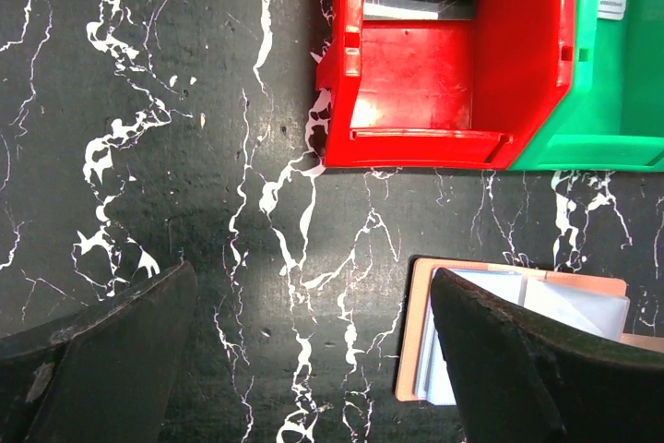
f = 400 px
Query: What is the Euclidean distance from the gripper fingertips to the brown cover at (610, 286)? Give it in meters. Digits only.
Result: 0.253
